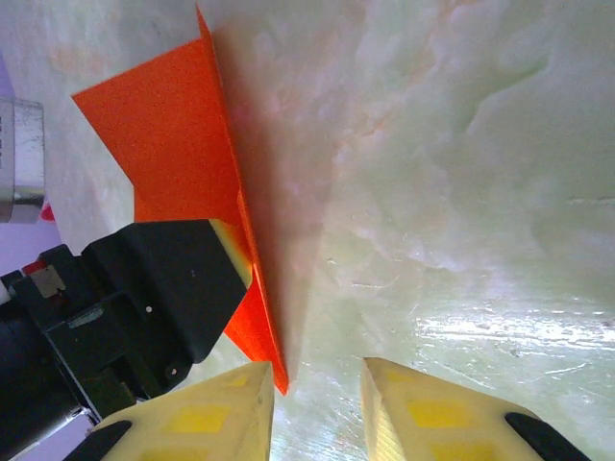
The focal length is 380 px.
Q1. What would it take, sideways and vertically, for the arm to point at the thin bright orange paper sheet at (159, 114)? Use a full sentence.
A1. To point right at the thin bright orange paper sheet, I need to shift 0.09 metres to the left and 0.04 metres up.

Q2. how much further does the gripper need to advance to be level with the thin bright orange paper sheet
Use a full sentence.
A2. Along where the gripper points, the separation between its tips and the thin bright orange paper sheet is 0.16 metres.

